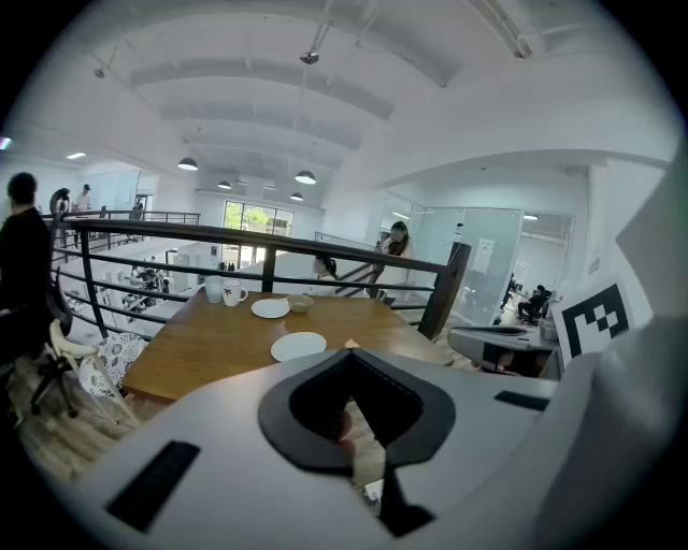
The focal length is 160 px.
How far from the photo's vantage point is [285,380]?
0.227ft

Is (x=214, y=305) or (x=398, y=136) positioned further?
(x=398, y=136)

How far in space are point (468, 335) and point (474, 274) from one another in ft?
12.912

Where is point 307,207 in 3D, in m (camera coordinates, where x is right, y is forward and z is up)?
(-1.371, 5.058, 2.244)

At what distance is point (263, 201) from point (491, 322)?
6.696 meters

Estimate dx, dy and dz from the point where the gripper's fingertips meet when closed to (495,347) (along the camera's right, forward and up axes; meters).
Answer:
(0.130, 0.006, -0.015)

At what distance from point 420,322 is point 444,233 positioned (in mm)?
3179

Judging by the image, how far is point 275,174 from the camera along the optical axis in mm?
4307

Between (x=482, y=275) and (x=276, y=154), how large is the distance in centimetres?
568.1

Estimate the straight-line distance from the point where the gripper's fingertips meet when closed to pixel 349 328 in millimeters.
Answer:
559

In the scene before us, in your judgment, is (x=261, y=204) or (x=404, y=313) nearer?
(x=404, y=313)

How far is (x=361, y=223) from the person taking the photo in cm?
361.1

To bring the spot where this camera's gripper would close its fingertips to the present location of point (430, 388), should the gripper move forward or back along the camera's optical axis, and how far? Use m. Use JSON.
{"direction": "back", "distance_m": 0.049}

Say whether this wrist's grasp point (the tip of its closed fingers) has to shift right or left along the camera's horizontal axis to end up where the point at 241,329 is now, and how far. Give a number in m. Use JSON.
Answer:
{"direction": "left", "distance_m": 0.366}

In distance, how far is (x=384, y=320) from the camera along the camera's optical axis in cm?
77.0

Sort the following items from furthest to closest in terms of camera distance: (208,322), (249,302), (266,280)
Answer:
(266,280) → (249,302) → (208,322)

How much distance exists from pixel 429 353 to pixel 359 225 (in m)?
3.453

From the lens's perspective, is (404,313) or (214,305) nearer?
(214,305)

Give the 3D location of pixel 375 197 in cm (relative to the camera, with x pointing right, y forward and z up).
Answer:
(59.1, 343.7, 177.5)

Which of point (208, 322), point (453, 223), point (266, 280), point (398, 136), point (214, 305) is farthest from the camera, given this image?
point (453, 223)

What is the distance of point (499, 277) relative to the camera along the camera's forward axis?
8.585 feet

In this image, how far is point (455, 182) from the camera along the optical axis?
304.3 cm

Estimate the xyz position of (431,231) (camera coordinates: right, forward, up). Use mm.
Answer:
(2229, 4071, 1201)

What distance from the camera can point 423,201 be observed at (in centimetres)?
413.9

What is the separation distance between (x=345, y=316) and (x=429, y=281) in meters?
3.817

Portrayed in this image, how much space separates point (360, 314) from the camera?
78.2 cm

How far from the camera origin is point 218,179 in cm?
365.6
